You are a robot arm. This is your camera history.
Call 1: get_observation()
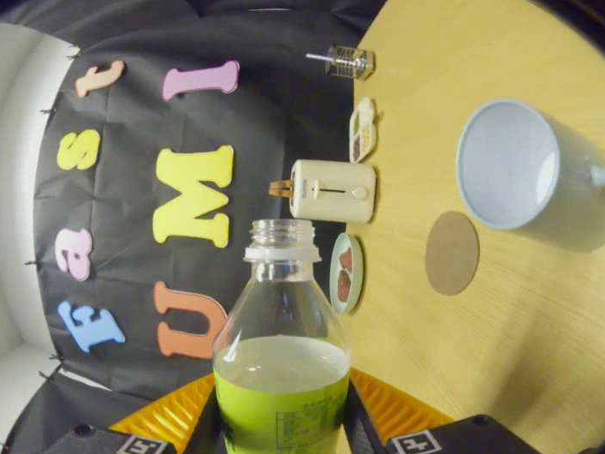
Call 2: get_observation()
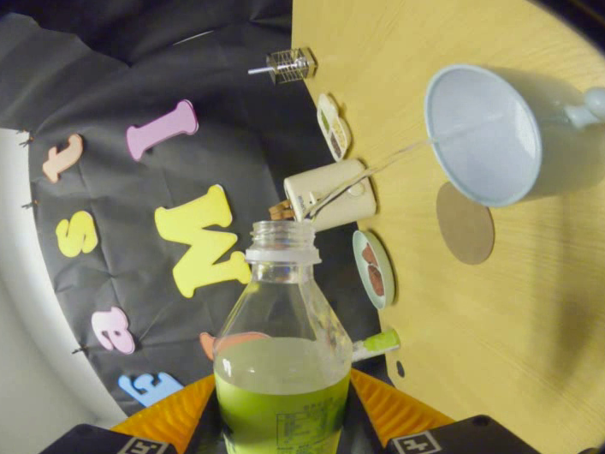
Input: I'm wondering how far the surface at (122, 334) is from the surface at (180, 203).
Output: 0.693 metres
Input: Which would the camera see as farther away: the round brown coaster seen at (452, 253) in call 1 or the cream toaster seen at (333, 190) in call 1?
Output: the cream toaster
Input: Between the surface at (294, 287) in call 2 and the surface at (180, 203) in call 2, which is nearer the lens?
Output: the surface at (294, 287) in call 2
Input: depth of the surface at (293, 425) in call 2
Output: 0.080 metres
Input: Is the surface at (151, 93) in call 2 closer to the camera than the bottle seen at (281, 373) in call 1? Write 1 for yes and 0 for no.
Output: 0
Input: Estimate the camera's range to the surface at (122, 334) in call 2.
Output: 0.893 metres
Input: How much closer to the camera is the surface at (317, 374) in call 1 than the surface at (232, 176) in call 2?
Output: 0.768 metres
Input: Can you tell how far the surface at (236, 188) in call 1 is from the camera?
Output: 0.789 metres
